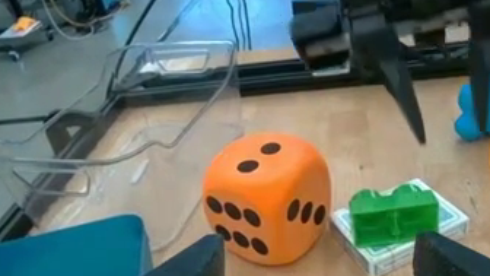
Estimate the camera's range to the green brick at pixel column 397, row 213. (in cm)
34.8 cm
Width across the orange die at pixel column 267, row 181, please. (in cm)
10.3 cm
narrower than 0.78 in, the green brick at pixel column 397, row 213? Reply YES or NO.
NO
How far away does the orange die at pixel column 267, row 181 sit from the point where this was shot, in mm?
345 mm
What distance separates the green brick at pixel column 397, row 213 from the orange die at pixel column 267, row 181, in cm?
9.8 cm
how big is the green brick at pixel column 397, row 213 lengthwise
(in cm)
6.3 cm
